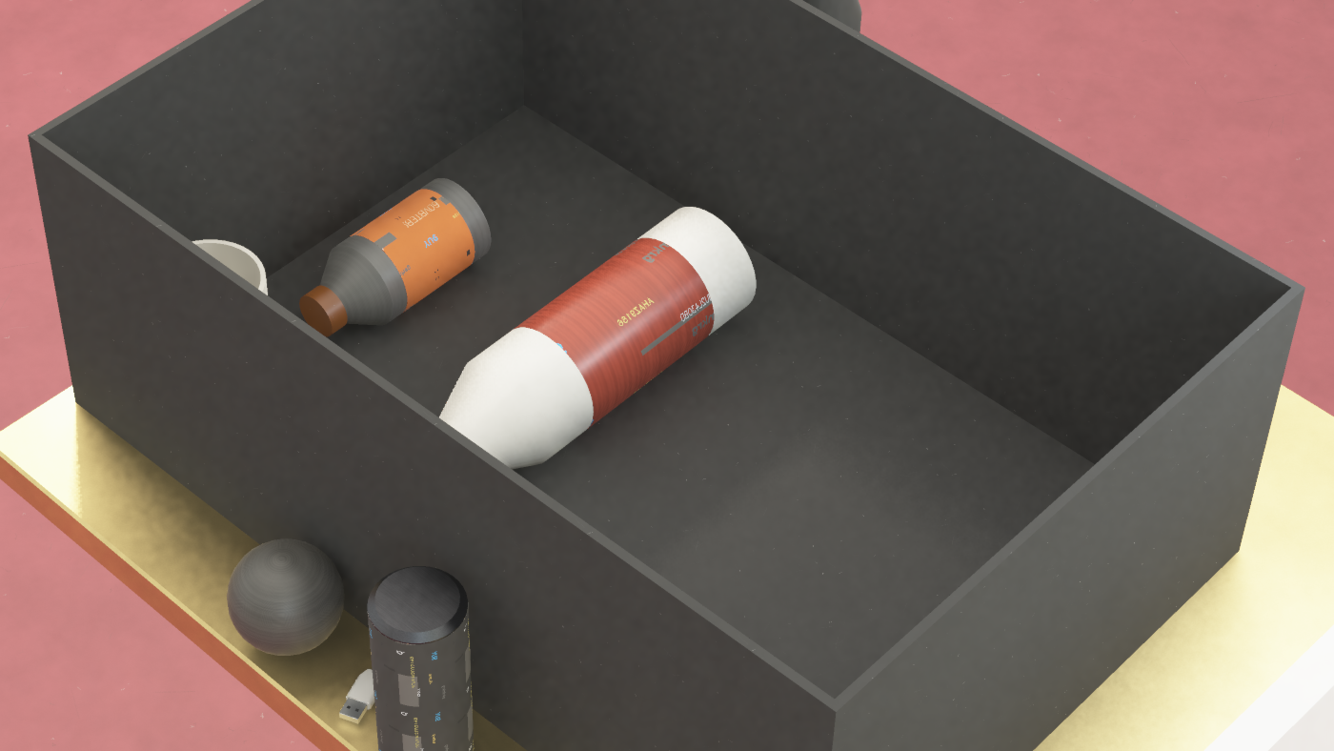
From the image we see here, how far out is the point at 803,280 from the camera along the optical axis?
6.199 ft

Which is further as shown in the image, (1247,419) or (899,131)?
(899,131)

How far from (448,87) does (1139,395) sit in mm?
516

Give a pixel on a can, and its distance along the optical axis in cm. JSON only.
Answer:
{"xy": [421, 661], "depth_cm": 152.0}

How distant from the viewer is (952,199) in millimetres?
1741

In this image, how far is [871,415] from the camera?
1.807 metres

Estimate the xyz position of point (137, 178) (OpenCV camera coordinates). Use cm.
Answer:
(-31.7, -11.8, 173.0)

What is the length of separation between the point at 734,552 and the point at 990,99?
4.474 ft

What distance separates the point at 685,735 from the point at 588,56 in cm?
59.3

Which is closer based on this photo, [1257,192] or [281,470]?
[281,470]

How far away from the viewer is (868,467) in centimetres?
177.6

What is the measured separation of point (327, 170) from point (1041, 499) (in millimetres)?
506

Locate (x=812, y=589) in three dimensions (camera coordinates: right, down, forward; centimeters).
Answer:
(8.6, 12.6, 170.7)

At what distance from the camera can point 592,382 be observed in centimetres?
174.2

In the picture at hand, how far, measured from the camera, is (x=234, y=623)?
164.1 centimetres

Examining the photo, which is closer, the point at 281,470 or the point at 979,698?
the point at 979,698

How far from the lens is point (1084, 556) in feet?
5.018

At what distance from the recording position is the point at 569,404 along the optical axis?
1.732 meters
